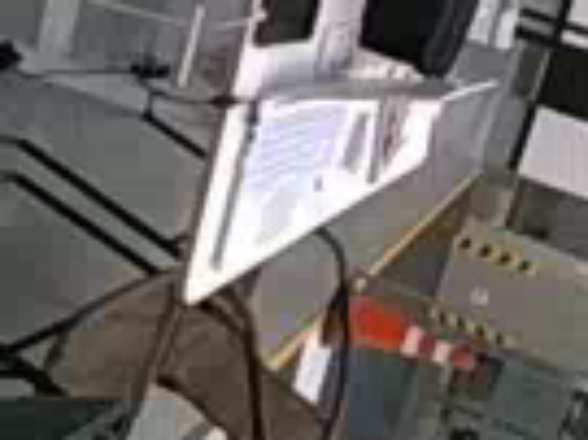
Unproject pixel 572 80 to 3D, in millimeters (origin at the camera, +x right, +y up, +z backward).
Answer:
(2721, 1360, -8854)

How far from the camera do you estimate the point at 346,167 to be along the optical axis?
166.1 centimetres

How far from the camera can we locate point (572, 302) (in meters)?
7.766

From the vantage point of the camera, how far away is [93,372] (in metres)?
1.755

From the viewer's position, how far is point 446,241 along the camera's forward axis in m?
8.306

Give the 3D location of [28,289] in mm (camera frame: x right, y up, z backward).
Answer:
(-577, -151, -2276)

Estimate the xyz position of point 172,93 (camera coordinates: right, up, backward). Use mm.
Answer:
(-151, 165, -1260)

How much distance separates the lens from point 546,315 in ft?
25.795

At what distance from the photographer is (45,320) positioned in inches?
93.85

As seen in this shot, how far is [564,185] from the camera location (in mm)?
9061

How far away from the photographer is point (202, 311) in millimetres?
2117

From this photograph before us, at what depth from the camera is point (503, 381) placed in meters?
9.576
